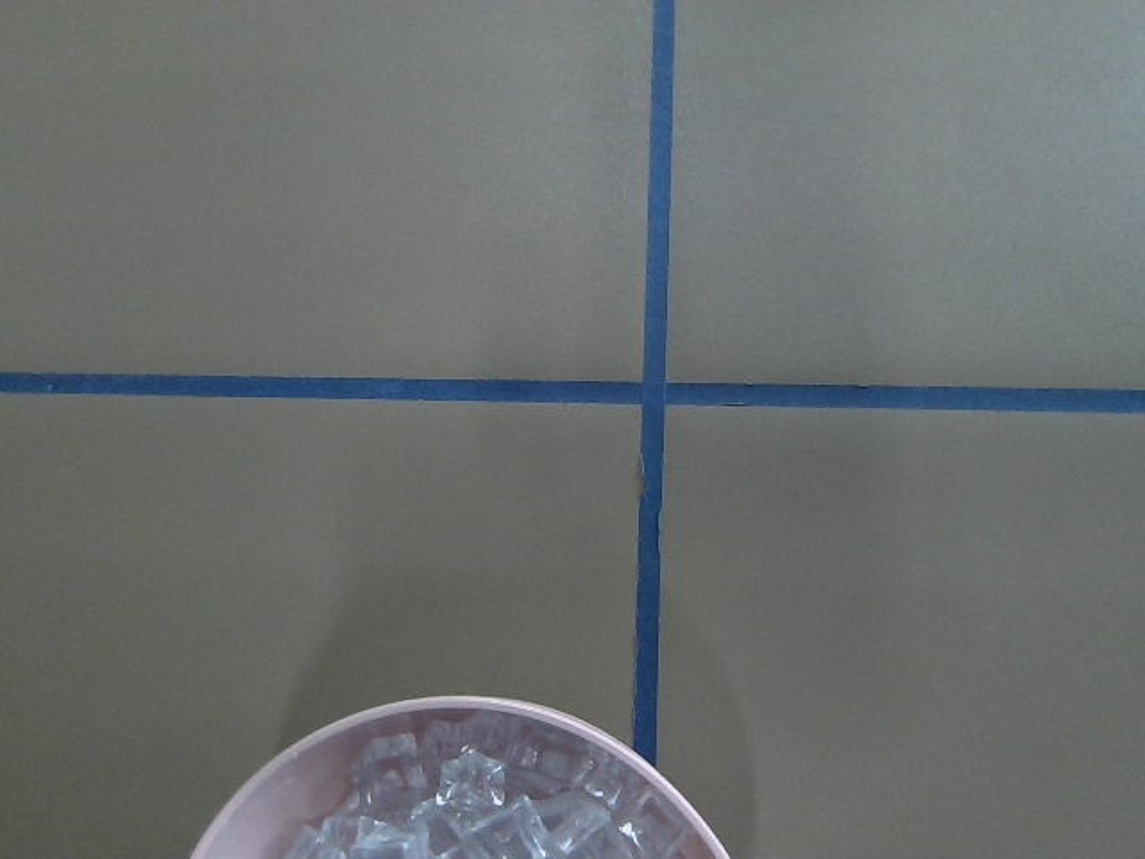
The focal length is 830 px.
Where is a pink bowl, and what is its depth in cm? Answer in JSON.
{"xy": [299, 786], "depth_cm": 30.0}
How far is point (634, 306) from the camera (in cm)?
37.7
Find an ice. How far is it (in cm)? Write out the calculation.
Pixel: (474, 777)
Opposite edges: (441, 778), (503, 778)
Apparent span = 503 − 441 = 62 px
Actual span ≈ 2.3 cm
Depth = focal length × actual span ÷ apparent span = 830 × 2.3 ÷ 62 = 30.8 cm
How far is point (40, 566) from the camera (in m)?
0.388
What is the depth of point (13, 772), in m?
0.377
